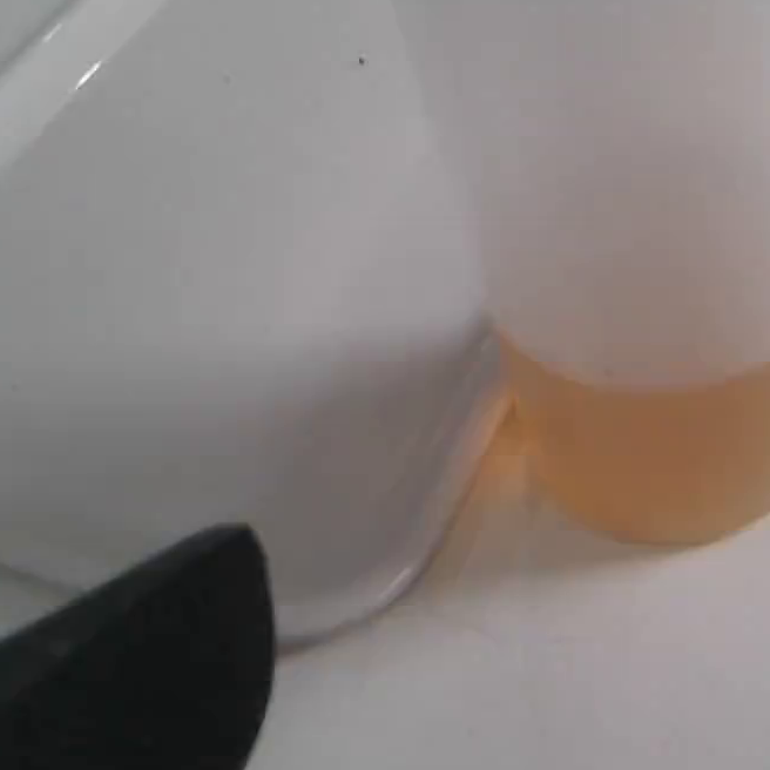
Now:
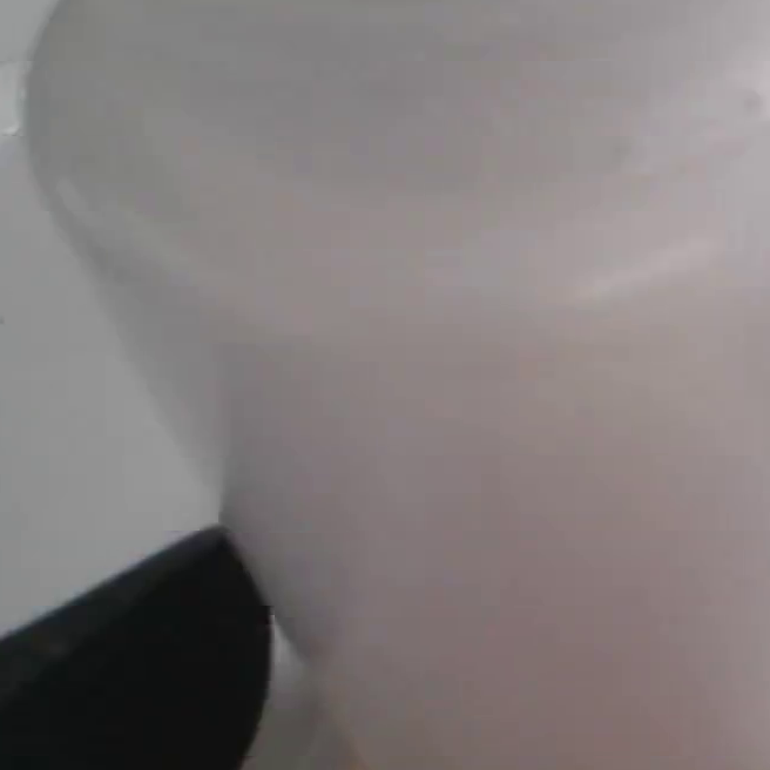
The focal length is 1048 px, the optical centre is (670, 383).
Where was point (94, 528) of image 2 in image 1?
[311, 248]
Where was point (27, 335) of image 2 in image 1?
[255, 108]
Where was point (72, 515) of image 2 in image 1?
[294, 238]
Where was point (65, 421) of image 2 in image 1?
[287, 172]
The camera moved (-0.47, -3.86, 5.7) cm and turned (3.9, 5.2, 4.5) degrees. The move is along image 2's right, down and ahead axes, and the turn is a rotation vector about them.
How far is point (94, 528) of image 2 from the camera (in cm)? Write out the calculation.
Match in image 1: (311, 248)
Lens distortion: small
Without the rotation = (311, 248) rotated by (-3.9, -5.2, -4.5) degrees = (196, 350)
Shift in y = 350 - 528 = -178 px
Pixels from centre = 350 - 383 = -33 px
Depth = (focal length * move down - pixels from centre * move ahead) / shift = (1048 * (-3.86) - (-33) * 5.7) / (-178) = (-4045.28 - (-188.1)) / (-178) = -3857.18 / (-178) = 21.7 cm
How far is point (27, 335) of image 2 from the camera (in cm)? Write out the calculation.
Match in image 1: (255, 108)
Lens distortion: small
Without the rotation = (255, 108) rotated by (-3.9, -5.2, -4.5) degrees = (129, 211)
Shift in y = 211 - 335 = -124 px
Pixels from centre = 211 - 383 = -172 px
Depth = (focal length * move down - pixels from centre * move ahead) / shift = (1048 * (-3.86) - (-172) * 5.7) / (-124) = (-4045.28 - (-980.4)) / (-124) = -3064.88 / (-124) = 24.7 cm
